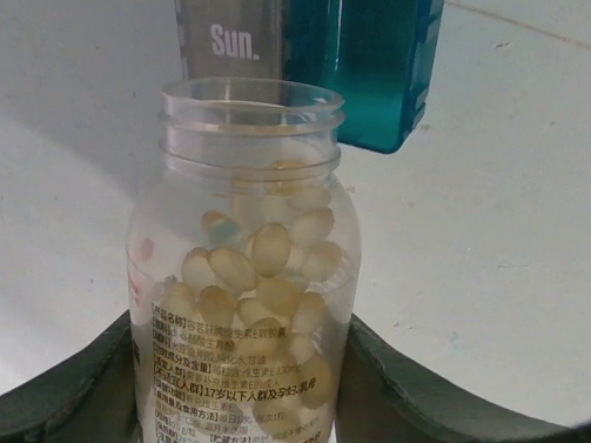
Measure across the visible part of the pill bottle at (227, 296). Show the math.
Actual size ~ 4.6 cm
Edges: (129, 296), (353, 296)
Apparent size = 353 - 129 = 224 px
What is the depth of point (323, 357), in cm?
10.3
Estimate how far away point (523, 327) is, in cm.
14.6
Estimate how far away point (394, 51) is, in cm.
10.9
